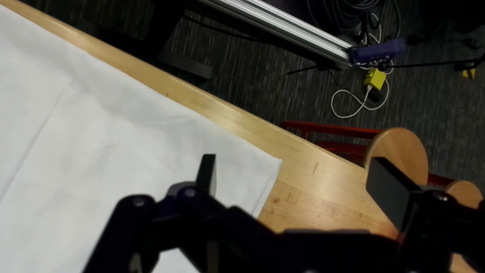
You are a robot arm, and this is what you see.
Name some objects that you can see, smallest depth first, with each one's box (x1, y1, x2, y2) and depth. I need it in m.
1. white cloth: [0, 6, 281, 273]; 0.329 m
2. purple plastic part: [349, 39, 406, 64]; 0.421 m
3. black cable coil: [306, 0, 384, 41]; 0.448 m
4. round wooden stool: [363, 128, 429, 185]; 1.068 m
5. yellow adapter: [363, 67, 386, 91]; 1.859 m
6. yellow adapter: [462, 68, 476, 79]; 2.340 m

